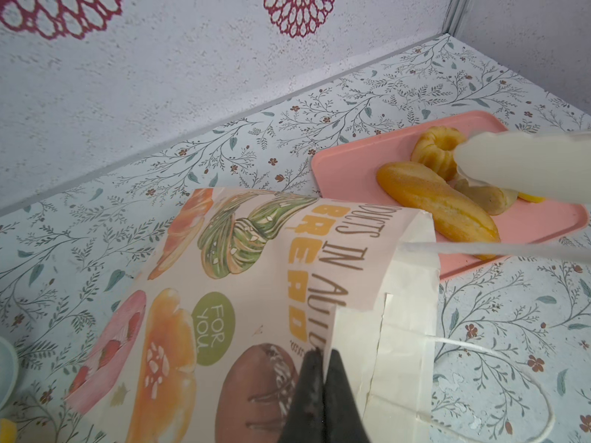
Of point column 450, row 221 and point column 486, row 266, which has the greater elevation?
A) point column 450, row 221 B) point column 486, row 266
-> A) point column 450, row 221
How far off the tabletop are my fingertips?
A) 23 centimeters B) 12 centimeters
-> A) 23 centimeters
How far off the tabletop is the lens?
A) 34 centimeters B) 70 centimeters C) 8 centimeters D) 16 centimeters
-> A) 34 centimeters
